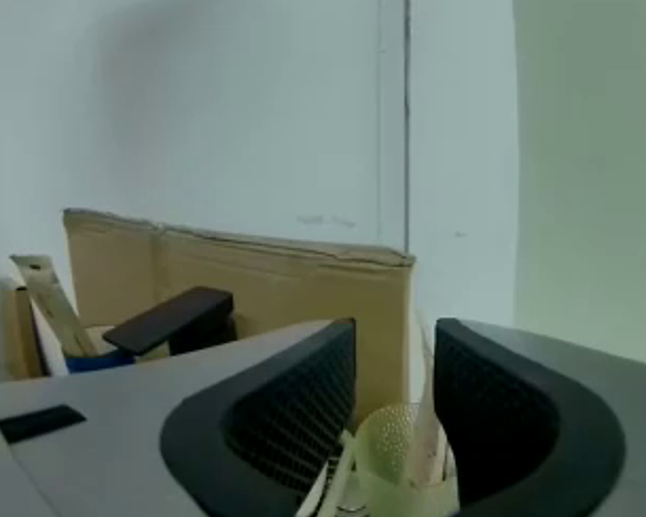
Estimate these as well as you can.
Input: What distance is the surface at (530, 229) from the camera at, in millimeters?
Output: 314 mm
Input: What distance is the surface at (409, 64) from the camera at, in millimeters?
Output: 223 mm
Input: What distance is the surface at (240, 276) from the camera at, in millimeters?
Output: 338 mm
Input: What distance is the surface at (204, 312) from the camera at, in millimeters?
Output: 267 mm
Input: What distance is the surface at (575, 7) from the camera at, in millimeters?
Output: 205 mm
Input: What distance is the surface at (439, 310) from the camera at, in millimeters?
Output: 268 mm
